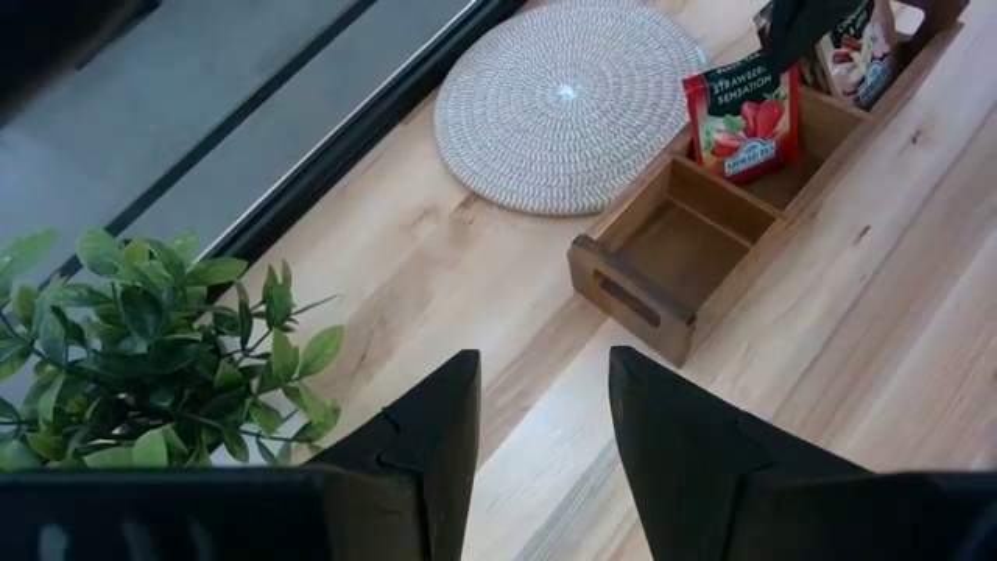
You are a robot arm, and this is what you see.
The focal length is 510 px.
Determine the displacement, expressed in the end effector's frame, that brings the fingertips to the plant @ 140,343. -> Move the gripper 16.1 cm left, 3.9 cm down and 9.1 cm forward.
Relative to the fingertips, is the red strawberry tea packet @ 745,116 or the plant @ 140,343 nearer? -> That's the plant.
